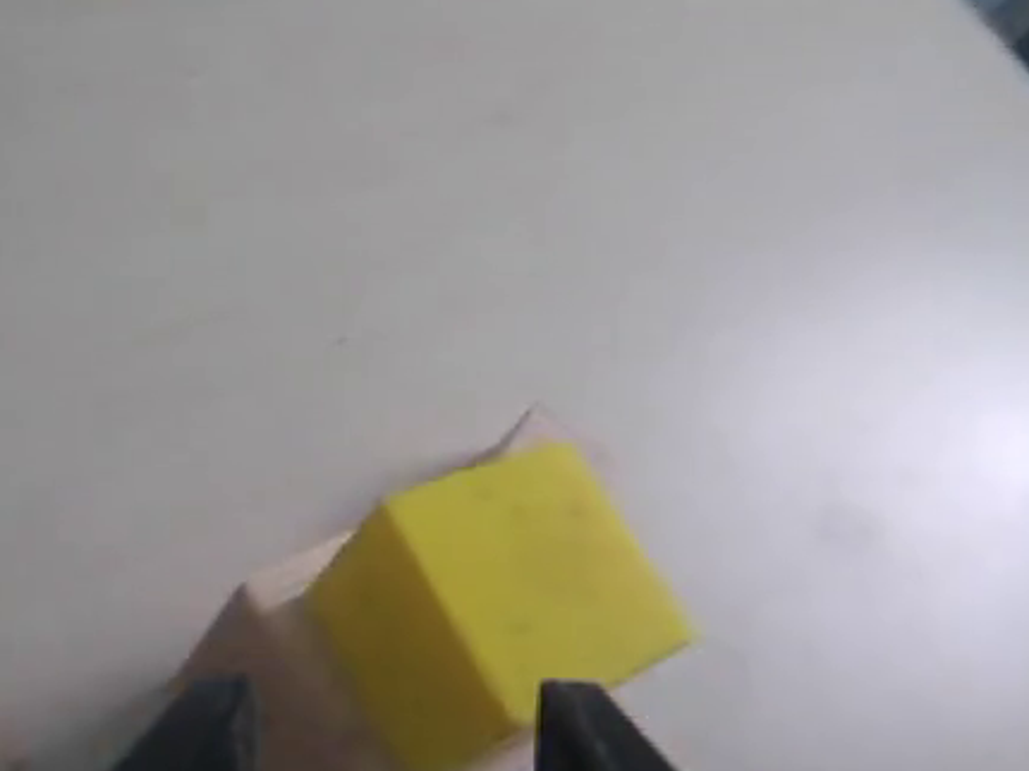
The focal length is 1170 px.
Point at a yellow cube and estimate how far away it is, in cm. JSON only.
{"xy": [498, 578], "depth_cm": 27.2}
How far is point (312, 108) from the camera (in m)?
0.528
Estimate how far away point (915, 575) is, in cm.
52.6
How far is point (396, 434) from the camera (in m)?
0.456
